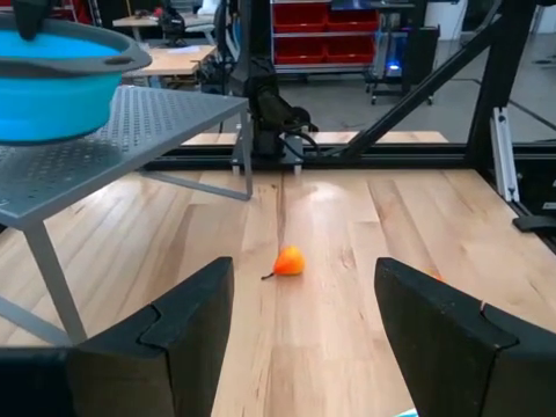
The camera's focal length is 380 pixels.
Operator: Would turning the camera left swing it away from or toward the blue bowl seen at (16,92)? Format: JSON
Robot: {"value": "toward"}
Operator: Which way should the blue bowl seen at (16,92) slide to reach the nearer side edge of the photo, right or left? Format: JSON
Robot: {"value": "left"}
